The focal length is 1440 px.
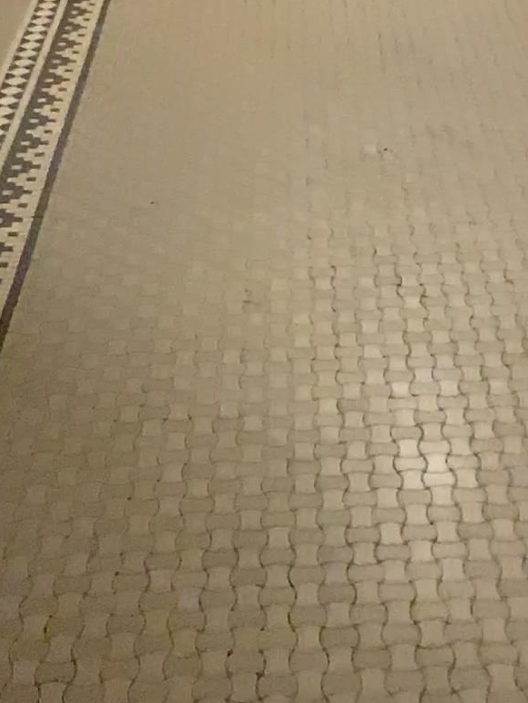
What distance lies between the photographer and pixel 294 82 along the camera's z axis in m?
3.37

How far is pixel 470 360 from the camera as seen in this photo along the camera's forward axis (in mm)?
2343

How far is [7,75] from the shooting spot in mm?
3496

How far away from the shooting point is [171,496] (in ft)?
6.84

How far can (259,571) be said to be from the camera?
6.37 ft

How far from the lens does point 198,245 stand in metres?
2.72

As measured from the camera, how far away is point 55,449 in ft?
7.22

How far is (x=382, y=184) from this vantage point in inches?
114

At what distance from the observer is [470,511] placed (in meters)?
2.02
